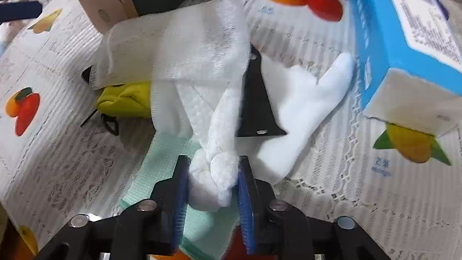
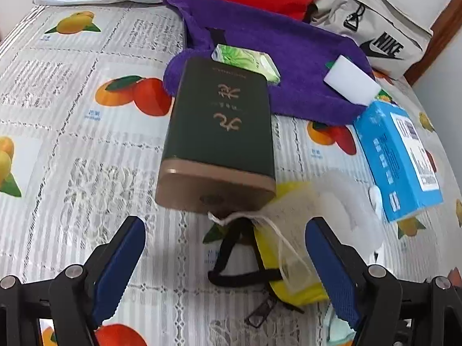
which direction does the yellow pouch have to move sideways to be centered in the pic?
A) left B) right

A

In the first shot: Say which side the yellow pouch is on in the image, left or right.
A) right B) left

B

